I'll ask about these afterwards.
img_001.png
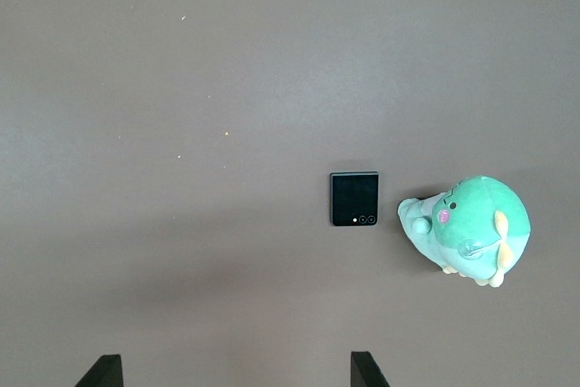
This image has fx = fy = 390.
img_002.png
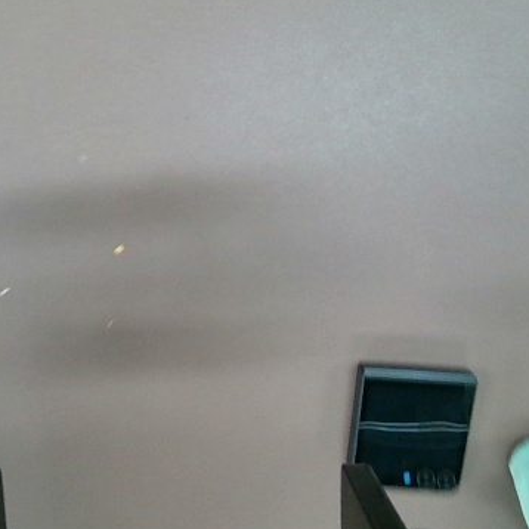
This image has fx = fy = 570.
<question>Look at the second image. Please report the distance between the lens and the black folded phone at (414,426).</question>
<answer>By my estimate, the black folded phone at (414,426) is 37.1 centimetres from the camera.</answer>
